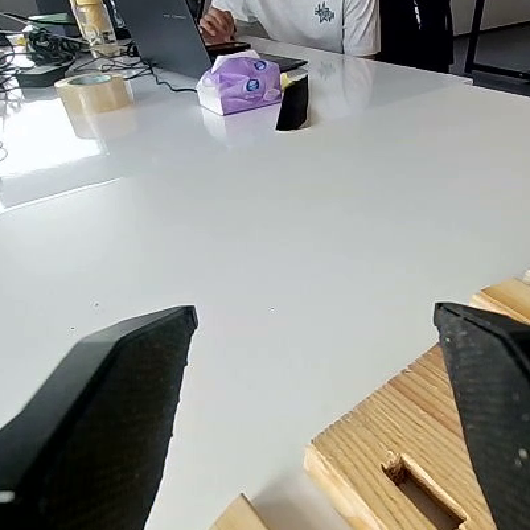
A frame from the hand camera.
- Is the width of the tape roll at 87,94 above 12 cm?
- Nope.
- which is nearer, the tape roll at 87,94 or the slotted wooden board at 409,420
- The slotted wooden board.
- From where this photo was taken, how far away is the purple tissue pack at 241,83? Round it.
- Roughly 64 cm.
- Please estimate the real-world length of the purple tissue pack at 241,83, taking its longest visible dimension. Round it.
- Roughly 14 cm.
